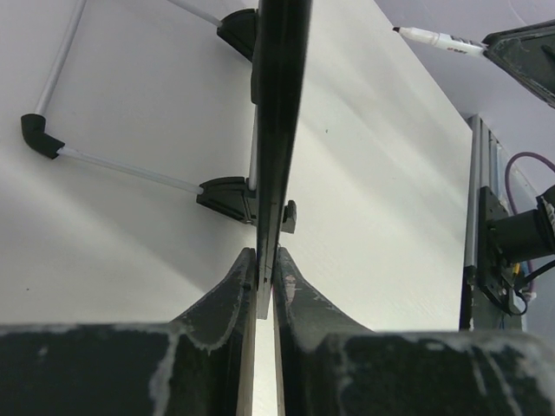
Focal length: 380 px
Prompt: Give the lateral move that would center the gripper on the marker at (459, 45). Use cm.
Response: right: 14.3

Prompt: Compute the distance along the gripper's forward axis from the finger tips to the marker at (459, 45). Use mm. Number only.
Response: 186

